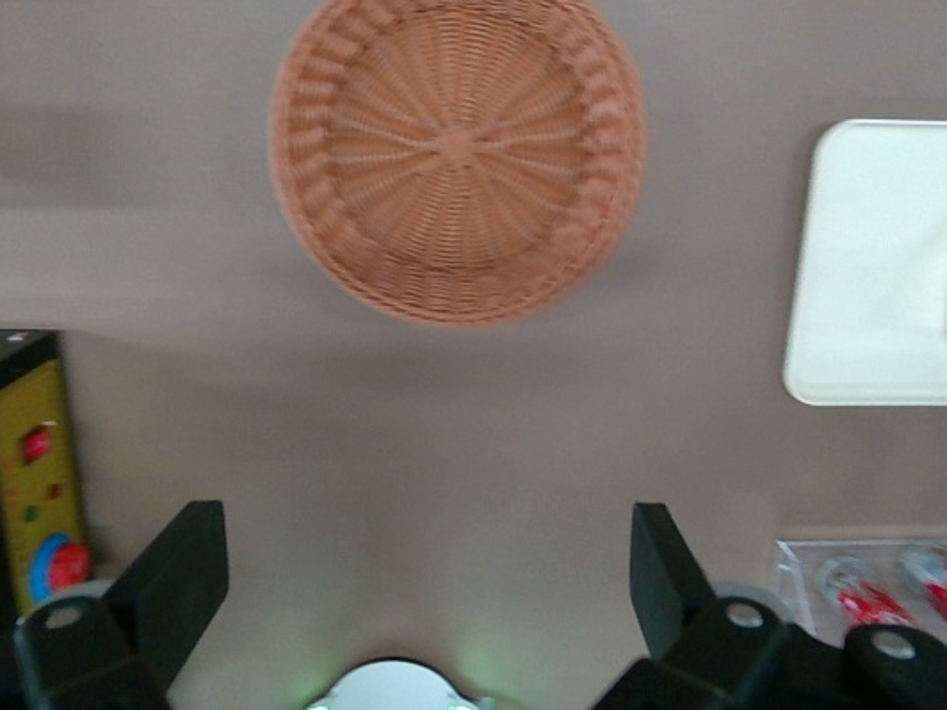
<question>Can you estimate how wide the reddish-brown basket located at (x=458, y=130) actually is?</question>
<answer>Around 28.9 cm.</answer>
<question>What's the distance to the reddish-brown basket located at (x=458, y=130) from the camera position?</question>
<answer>Around 57.8 cm.</answer>
